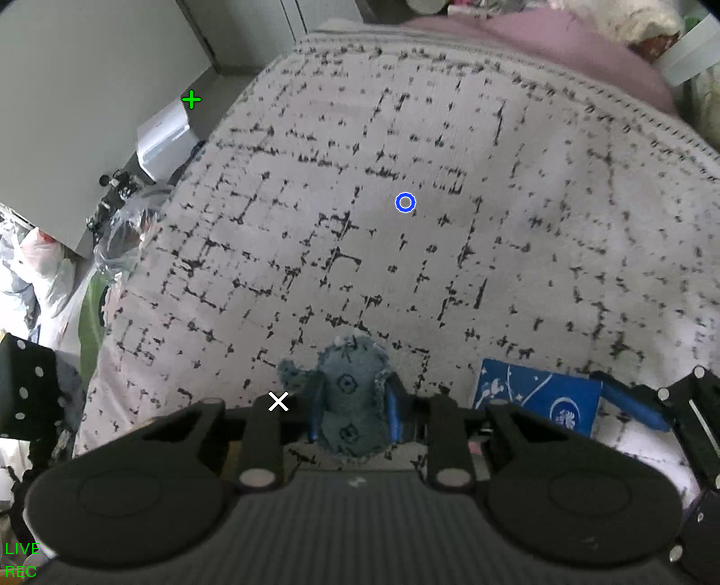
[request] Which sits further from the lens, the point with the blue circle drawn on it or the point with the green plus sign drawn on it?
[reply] point with the green plus sign drawn on it
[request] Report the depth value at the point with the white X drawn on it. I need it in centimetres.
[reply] 9.3
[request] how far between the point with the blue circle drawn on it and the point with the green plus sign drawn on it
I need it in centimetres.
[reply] 129.8
